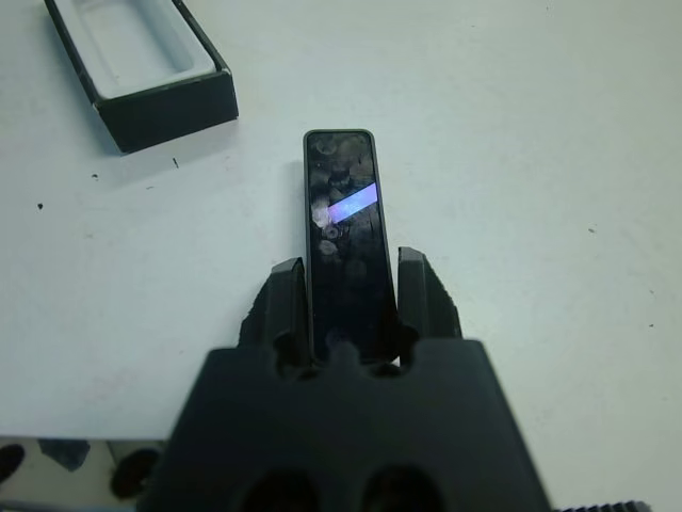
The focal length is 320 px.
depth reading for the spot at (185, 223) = 12 cm
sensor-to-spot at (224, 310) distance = 11 cm
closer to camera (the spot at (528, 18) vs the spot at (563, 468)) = The spot at (563, 468)
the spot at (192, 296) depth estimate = 11 cm
